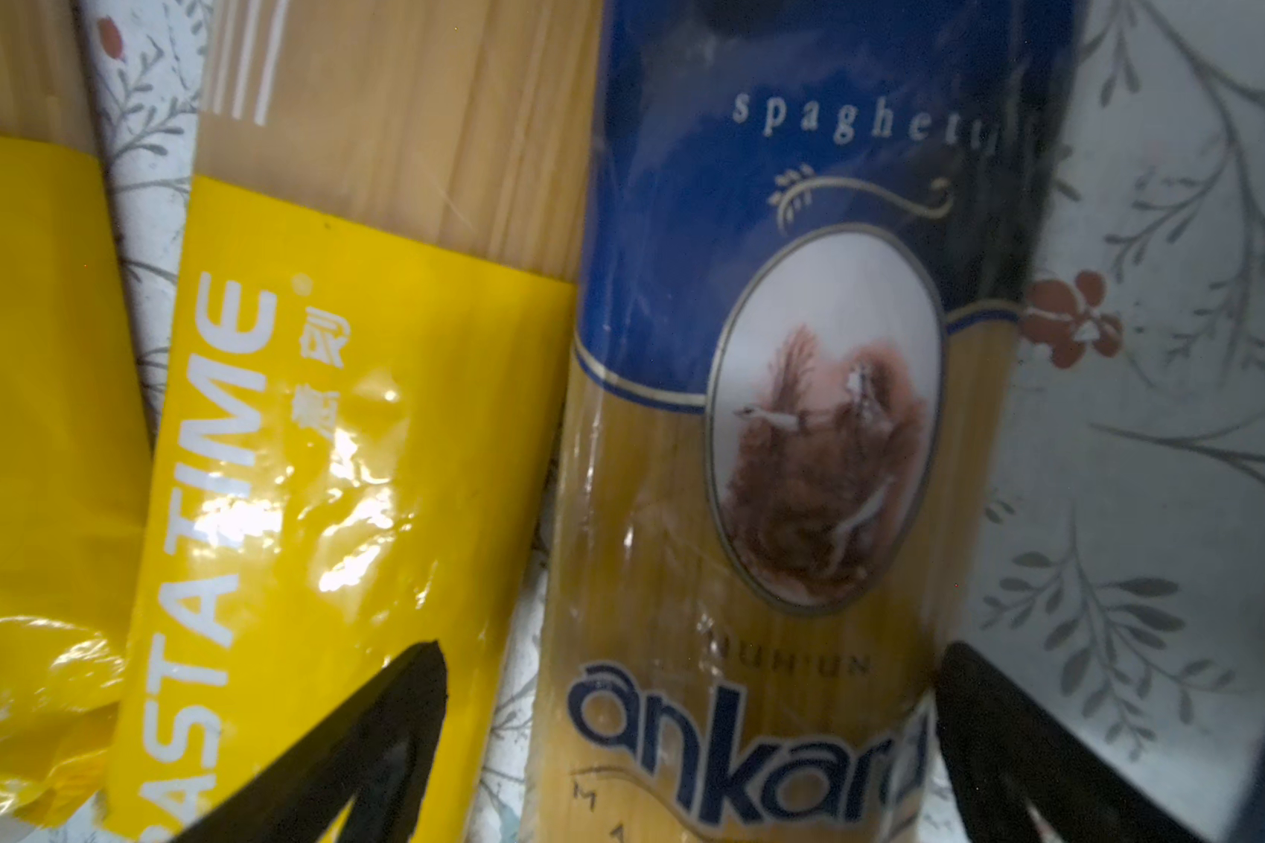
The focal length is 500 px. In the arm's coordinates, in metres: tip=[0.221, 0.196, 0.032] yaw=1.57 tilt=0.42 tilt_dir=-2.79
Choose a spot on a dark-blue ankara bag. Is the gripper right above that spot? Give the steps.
Dark-blue ankara bag: at (772, 491)
Going straight down, the gripper lands at: (683, 671)
Error right in the picture ≈ 0.016 m
Error up in the picture ≈ 0.036 m
Picture right, in the arm's axes = (cos(yaw), sin(yaw)) = (cos(1.57), sin(1.57)) = (0.001, 1.000)
Picture up, in the arm's axes = (-sin(yaw), cos(yaw)) = (-1.000, 0.001)
Move = error right × picture right + error up × picture up = 0.016 × (0.001, 1.000) + 0.036 × (-1.000, 0.001) = (-0.036, 0.016) m
New position = tip + move = (0.221, 0.196) + (-0.036, 0.016) = (0.185, 0.212) m
Length of the move = √((-0.036)² + 0.016²) = 0.039 m
Lined up (within 0.02 m)? 0.039 ≥ 0.02, so no
